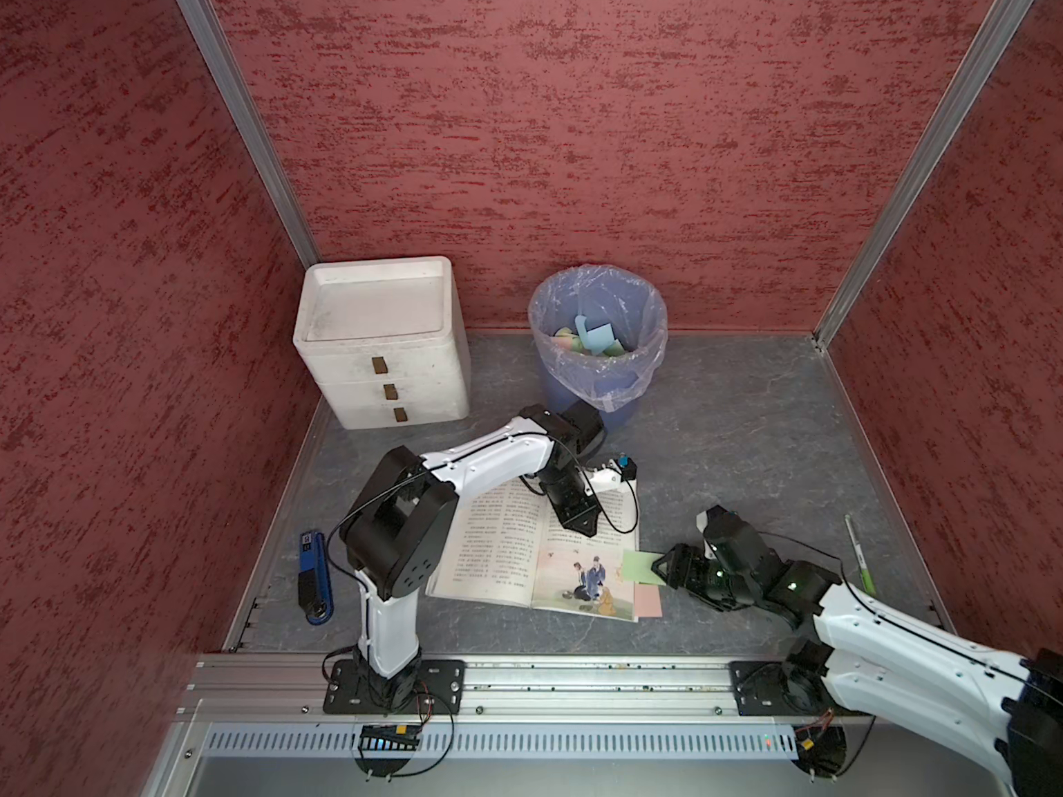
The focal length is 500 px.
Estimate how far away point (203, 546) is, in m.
0.779
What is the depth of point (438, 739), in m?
0.718
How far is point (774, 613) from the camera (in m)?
0.609
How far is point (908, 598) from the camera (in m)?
0.839
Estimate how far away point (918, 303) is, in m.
0.955
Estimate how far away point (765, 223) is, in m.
1.032
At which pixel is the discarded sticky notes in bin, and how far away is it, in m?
(598, 339), 1.031 m
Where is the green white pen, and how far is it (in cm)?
(864, 572), 86.4 cm
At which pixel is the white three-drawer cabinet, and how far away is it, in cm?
(386, 338), 87.9 cm
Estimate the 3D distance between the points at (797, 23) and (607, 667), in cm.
103.4
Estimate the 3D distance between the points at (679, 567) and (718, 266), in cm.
66.2
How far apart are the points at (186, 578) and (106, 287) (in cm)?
43.2
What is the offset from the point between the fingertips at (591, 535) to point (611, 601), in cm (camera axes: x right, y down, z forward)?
3.2, 10.1, -2.1
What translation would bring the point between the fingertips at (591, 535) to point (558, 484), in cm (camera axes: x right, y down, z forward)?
-5.4, -10.5, -9.5
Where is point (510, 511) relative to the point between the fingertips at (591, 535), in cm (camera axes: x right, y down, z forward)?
-14.2, -2.4, 5.7
